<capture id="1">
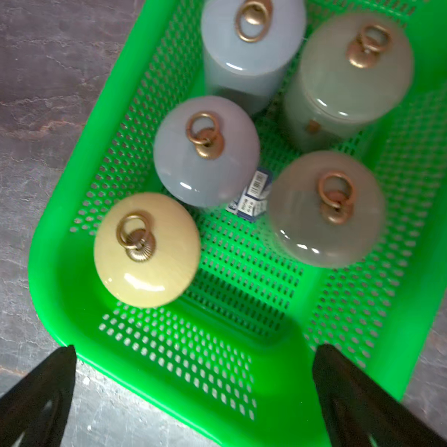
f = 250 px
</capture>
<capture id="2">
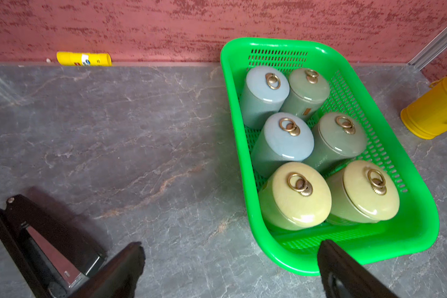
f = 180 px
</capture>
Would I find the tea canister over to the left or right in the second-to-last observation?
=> left
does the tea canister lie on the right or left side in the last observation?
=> right
